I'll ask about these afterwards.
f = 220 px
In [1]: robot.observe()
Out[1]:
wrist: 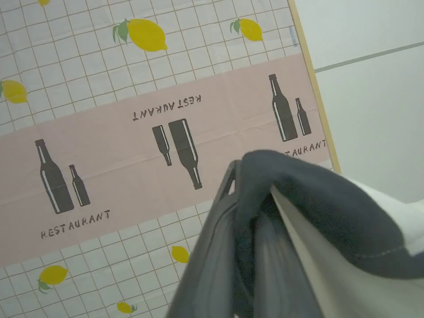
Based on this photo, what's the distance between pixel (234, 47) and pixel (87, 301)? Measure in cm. 64.7
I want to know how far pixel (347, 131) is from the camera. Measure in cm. 55.1
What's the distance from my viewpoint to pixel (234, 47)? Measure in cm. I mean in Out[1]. 47.8
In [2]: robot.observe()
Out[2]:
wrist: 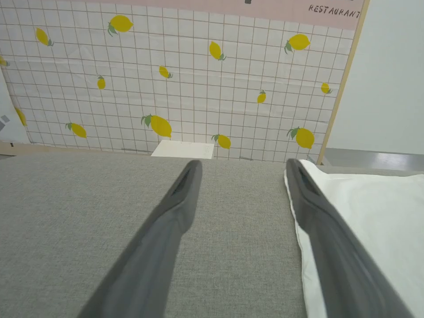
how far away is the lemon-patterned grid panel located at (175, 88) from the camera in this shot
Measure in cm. 82.6
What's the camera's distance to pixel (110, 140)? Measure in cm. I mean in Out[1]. 47.5
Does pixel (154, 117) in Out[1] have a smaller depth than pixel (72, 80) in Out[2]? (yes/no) yes
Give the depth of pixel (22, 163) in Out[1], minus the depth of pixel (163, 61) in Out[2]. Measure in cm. -29.4
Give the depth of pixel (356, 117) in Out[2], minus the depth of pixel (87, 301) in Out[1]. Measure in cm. 47.8
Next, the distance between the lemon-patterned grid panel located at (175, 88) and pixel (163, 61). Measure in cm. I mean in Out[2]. 10.0
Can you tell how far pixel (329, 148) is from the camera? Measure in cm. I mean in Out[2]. 108.7
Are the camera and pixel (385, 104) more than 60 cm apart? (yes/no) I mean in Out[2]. yes
